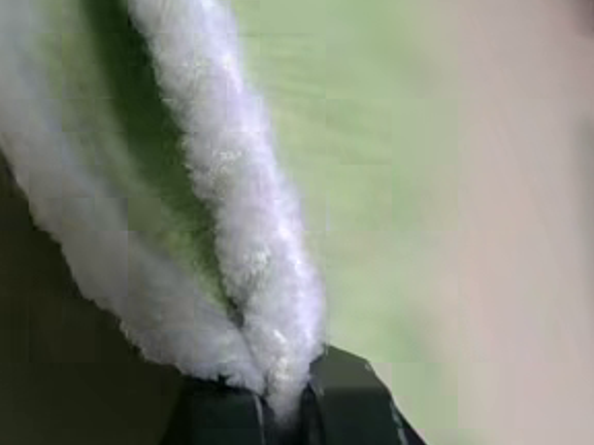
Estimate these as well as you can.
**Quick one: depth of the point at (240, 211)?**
3.3 inches

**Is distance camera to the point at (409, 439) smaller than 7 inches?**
Yep

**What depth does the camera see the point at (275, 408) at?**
3.0 inches

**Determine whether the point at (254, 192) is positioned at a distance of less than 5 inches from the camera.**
Yep

